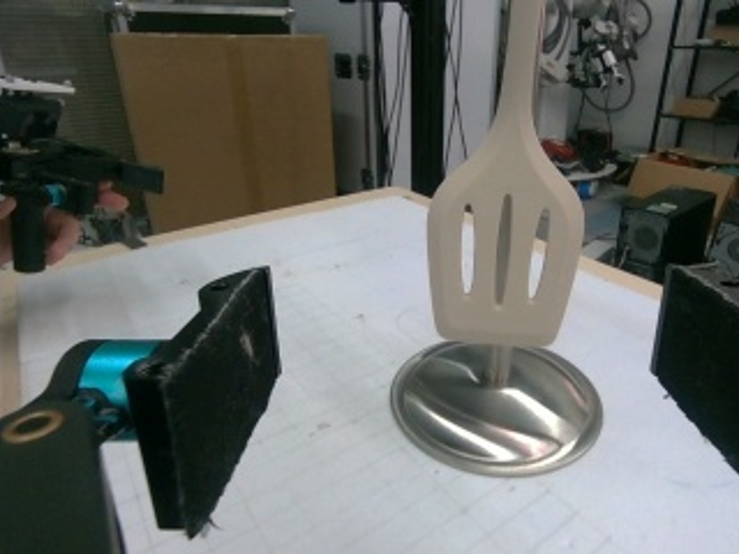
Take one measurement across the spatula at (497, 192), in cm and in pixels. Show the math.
True span ≈ 6.8 cm
Opposite edges: (437, 192), (576, 192)
Span in the image = 576 - 437 = 139 px
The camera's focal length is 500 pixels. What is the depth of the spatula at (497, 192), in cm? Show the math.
Depth = focal length * true span / span in the image = 500 * 6.8 / 139 = 24.5 cm
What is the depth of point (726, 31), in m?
2.56
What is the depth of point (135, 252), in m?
0.61
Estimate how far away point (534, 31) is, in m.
0.22
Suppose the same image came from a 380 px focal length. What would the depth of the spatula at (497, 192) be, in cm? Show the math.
Depth = focal length * true span / span in the image = 380 * 6.8 / 139 = 18.6 cm
